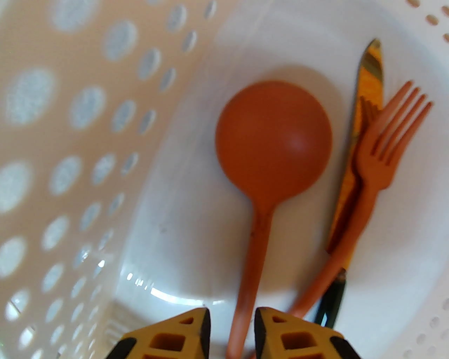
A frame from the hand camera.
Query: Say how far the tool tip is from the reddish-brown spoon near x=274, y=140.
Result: 70 millimeters away.
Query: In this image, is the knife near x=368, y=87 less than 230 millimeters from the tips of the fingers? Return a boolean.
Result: True
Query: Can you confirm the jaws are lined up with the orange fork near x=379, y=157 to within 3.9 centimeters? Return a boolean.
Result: False
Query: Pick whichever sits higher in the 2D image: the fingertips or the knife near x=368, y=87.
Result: In the 2D image, the knife near x=368, y=87 appears higher than the fingertips.
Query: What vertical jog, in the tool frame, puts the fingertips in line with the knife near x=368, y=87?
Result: The up/down move of the end effector in its own frame that lines it up with the knife near x=368, y=87 is 89 millimeters up.
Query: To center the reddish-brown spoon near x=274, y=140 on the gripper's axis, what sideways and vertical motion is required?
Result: The gripper should go 14 millimeters to the right and 64 millimeters up.
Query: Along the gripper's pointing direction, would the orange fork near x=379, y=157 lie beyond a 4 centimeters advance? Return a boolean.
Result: False
